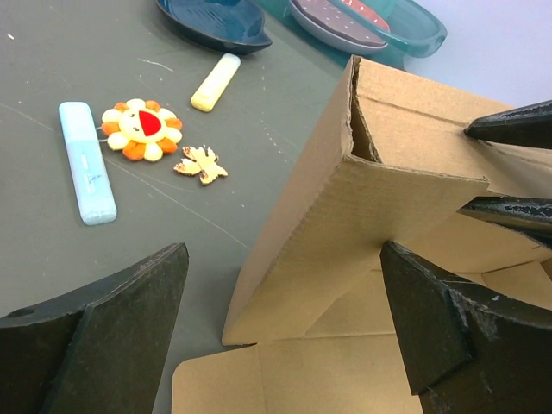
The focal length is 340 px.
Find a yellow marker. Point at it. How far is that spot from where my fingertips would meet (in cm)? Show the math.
Where the fingertips would meet: at (282, 251), depth: about 14.9 cm
Yellow marker: at (205, 97), depth: about 35.5 cm
Ahead = object depth - fingertip depth = 35.5 - 14.9 = 20.6 cm
Right of the fingertips: about -8.0 cm
Down from the fingertips: about -13.6 cm
Distance = sqrt(ahead^2 + right^2 + down^2) = sqrt(20.6^2 + (-8.0)^2 + (-13.6)^2) = 25.9 cm
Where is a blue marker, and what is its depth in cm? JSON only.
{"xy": [95, 196], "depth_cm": 24.4}
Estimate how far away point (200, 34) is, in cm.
40.4
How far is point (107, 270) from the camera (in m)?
0.23
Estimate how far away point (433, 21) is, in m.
0.60
